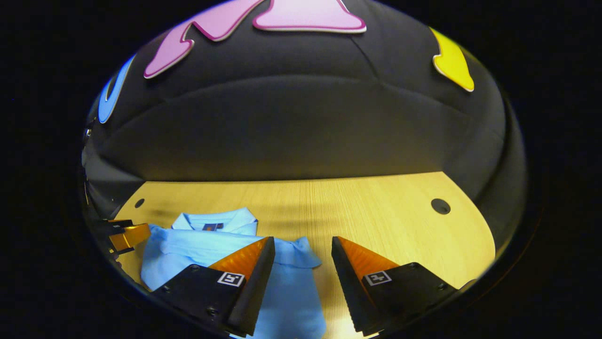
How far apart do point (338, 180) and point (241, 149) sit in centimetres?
22.6

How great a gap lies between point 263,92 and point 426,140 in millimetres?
368

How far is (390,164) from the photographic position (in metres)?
0.32

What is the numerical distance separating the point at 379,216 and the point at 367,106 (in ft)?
0.72

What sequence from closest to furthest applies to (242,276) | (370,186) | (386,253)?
(242,276)
(386,253)
(370,186)

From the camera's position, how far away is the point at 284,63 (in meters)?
0.17

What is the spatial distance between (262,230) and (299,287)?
12.7cm

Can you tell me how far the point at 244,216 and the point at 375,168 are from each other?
30.6cm

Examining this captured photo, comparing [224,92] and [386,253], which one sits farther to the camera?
[224,92]

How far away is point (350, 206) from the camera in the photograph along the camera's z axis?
0.26 metres

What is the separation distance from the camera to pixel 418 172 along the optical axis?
1.073ft

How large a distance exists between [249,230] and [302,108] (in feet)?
0.81

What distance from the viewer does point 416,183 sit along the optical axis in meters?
0.29

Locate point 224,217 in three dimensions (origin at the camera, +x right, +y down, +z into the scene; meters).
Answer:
(-0.146, 0.094, 0.248)

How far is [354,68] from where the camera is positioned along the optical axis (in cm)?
17.7

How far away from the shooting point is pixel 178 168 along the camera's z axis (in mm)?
331

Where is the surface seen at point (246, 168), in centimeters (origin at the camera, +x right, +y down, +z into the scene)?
(-12.7, -1.3, 33.3)

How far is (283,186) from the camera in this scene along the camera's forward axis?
33.7cm

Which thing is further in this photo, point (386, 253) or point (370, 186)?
point (370, 186)

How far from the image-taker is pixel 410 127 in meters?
0.24

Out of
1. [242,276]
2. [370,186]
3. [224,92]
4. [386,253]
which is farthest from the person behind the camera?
[370,186]

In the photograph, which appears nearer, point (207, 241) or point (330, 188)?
point (207, 241)

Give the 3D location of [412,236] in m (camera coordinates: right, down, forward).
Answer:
(0.183, 0.117, 0.177)
